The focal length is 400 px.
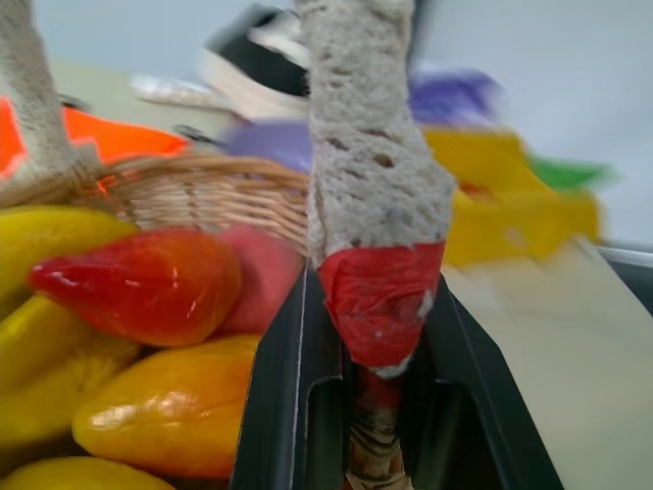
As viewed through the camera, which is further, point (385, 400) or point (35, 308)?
point (35, 308)

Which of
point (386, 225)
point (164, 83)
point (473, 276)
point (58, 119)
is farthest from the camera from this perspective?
point (164, 83)

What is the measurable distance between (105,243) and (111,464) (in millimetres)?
81

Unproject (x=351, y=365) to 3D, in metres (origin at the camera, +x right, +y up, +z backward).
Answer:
(0.005, -0.018, -0.061)

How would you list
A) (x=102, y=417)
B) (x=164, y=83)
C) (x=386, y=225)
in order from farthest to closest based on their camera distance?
1. (x=164, y=83)
2. (x=102, y=417)
3. (x=386, y=225)

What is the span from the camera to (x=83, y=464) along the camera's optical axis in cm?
13.1

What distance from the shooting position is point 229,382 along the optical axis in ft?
0.464

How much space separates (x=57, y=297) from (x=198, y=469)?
0.073 meters

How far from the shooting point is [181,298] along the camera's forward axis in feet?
0.475

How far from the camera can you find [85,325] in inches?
5.94

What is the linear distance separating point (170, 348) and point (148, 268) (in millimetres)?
34

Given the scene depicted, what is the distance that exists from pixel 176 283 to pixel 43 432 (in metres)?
0.070

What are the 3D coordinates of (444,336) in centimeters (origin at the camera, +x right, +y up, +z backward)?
(1.9, -1.4, -6.3)

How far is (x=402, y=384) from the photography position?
65 millimetres

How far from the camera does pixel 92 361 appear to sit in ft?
0.493

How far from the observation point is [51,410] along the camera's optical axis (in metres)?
0.142

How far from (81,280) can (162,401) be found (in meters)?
0.049

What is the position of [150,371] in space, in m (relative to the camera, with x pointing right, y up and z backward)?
(-0.063, -0.047, -0.147)

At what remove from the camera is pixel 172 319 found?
14.5cm

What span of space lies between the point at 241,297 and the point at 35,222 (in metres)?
0.088

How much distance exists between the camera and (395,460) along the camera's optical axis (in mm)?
72

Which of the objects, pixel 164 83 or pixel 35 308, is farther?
pixel 164 83

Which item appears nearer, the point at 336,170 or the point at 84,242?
the point at 336,170
